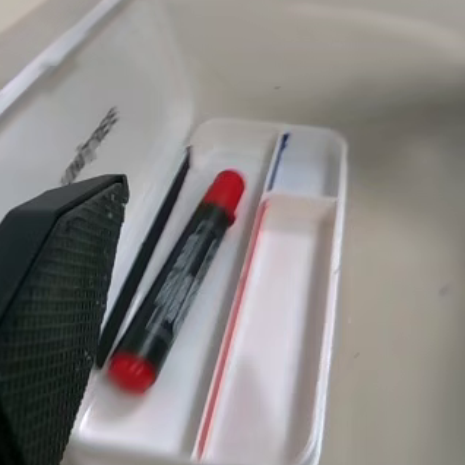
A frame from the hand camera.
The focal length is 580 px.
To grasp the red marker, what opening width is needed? 16 mm
